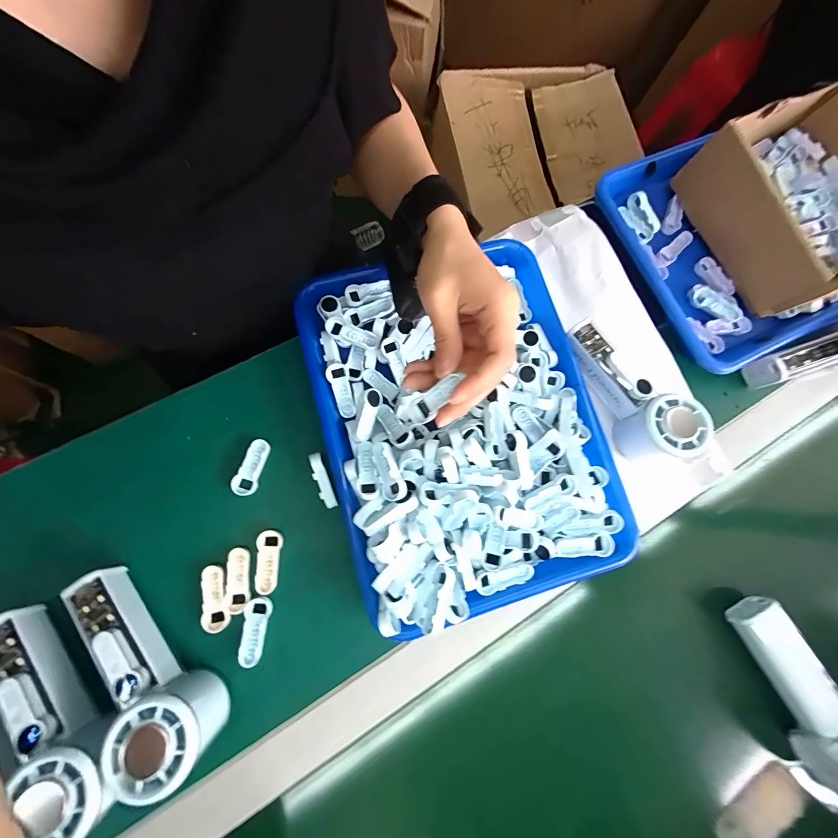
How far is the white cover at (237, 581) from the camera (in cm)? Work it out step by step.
Endpoints: (237, 547), (237, 614)
Real size ~ 5.8 cm
Apparent size = 614 - 547 = 67 px
Focal length ~ 360 px
Distance = focal length * real size / apparent size = 360 * 5.8 / 67 = 31.2 cm
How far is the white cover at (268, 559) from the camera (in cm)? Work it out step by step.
Endpoints: (269, 529), (266, 596)
Real size ~ 5.7 cm
Apparent size = sqrt((269 - 266)**2 + (596 - 529)**2) = 67 px
Distance = focal length * real size / apparent size = 360 * 5.7 / 67 = 30.6 cm
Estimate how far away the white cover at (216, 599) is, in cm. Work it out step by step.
Endpoints: (215, 565), (215, 634)
Real size ~ 5.7 cm
Apparent size = 634 - 565 = 69 px
Distance = focal length * real size / apparent size = 360 * 5.7 / 69 = 29.7 cm
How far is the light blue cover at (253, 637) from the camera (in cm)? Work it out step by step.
Endpoints: (261, 597), (244, 669)
Real size ~ 6.1 cm
Apparent size = sqrt((261 - 244)**2 + (669 - 597)**2) = 74 px
Distance = focal length * real size / apparent size = 360 * 6.1 / 74 = 29.7 cm
